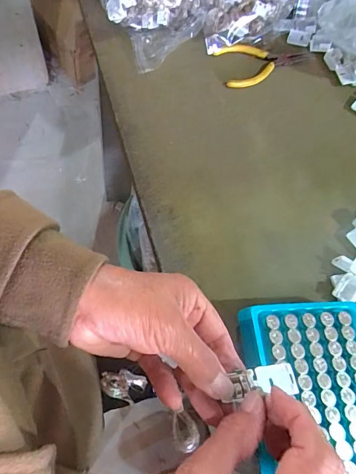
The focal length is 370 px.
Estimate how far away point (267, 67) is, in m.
0.460
